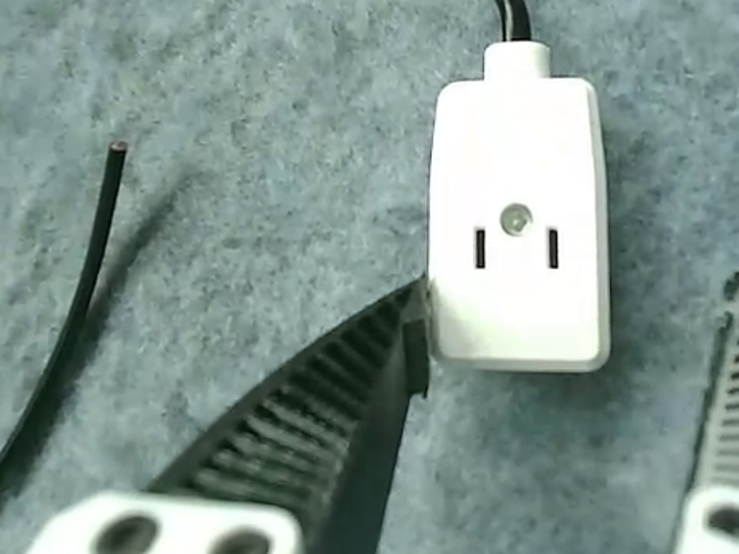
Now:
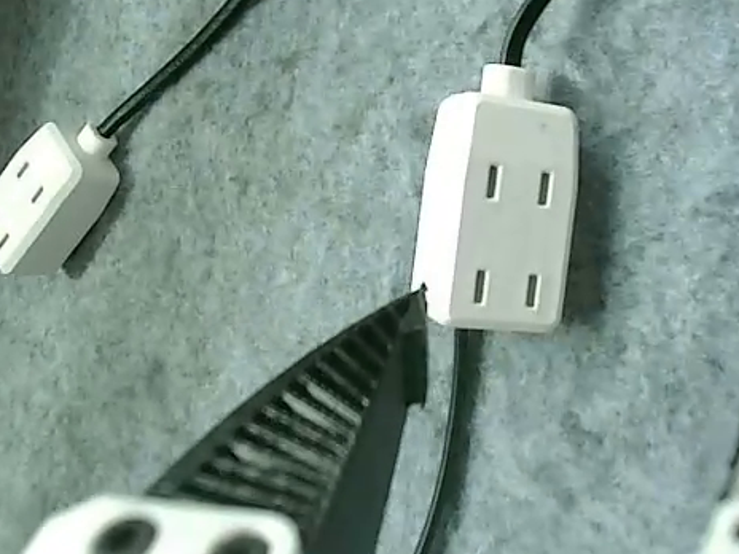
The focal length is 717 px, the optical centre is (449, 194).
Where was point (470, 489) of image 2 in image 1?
[44, 456]
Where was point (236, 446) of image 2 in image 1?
on the gripper
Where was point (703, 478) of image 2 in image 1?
hidden
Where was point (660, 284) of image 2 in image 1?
[313, 284]
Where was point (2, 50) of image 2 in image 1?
out of view
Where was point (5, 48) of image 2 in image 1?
out of view
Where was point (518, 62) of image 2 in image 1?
moved
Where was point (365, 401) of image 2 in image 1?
on the gripper
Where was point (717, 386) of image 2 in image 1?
hidden
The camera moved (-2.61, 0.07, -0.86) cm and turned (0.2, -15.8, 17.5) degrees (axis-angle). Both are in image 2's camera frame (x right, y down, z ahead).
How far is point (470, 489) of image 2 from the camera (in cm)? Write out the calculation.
Match in image 1: (44, 456)
Lens distortion: small
With the camera's turn undone = (44, 456) rotated by (-0.2, 15.8, -17.5) degrees = (357, 507)
Parallax in x = 357 - 470 = -113 px
Pixels from centre = 357 - 449 = -92 px
Depth = (focal length × move right - pixels from centre × move ahead) / parallax = (717 × (-2.61) - (-92) × (-0.86)) / (-113) = (-1871.37 - 79.12) / (-113) = -1950.49 / (-113) = 17.3 cm
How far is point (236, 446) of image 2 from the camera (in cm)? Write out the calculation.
Match in image 1: it moves with the camera, so can't triangulate
Depth ≈ 9.0 cm
